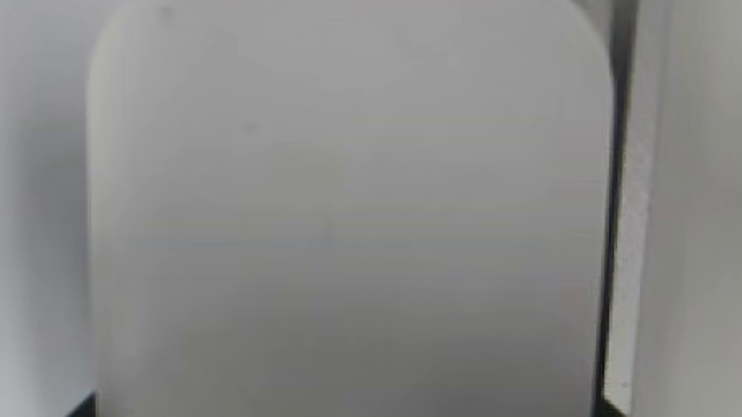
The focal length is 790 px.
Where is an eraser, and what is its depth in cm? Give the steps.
Position in the image: (350, 279)
Edges: (91, 296), (600, 296)
Apparent span = 600 - 91 = 509 px
True span: about 6.0 cm
Depth = focal length * true span / apparent span = 790 * 6.0 / 509 = 9.3 cm
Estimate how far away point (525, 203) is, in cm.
9.2
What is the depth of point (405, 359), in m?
0.09
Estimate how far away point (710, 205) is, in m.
0.14
